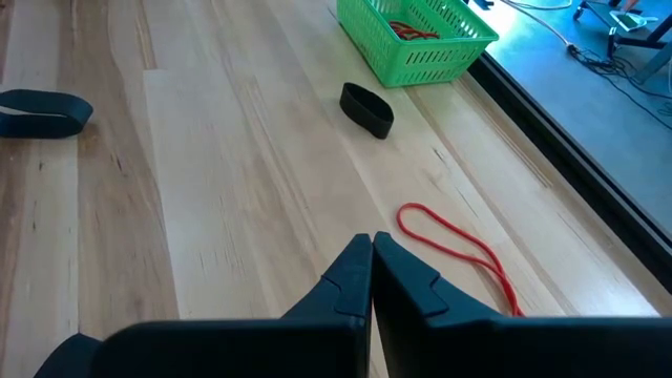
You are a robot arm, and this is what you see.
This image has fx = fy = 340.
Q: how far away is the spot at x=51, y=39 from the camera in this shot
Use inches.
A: About 10.8 inches.
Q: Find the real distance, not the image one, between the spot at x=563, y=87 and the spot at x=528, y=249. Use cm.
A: About 238.5 centimeters.
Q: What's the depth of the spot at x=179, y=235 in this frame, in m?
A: About 0.200 meters.
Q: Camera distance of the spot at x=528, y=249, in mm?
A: About 246 millimeters.
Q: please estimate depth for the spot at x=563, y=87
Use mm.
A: About 2146 millimeters.
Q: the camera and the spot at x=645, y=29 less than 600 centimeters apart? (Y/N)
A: Y.
